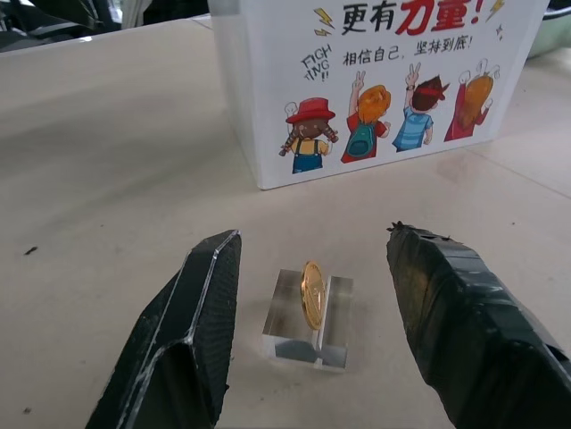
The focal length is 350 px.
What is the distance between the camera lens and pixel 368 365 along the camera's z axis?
0.431 ft

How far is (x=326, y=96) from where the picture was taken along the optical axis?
0.185 metres

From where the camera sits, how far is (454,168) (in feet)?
0.733

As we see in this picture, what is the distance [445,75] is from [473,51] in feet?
0.062

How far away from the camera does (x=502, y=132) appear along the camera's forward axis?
0.251 metres

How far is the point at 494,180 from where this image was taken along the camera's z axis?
0.702ft

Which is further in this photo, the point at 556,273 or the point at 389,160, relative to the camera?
the point at 389,160

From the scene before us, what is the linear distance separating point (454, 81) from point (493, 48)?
0.026 m

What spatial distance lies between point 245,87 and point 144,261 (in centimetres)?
10.3

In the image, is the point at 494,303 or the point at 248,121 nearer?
the point at 494,303

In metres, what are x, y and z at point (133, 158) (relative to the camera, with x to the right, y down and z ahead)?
(-0.103, -0.039, 0.253)

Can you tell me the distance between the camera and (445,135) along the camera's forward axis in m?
0.228

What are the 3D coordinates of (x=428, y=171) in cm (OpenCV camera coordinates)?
(9.6, -2.7, 22.3)

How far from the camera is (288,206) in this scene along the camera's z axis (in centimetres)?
20.6

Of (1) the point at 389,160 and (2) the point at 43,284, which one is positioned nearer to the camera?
(2) the point at 43,284

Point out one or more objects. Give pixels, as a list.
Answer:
- small clear stand (289,319)

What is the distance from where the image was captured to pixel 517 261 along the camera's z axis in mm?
167

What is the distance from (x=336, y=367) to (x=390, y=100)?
0.145 m
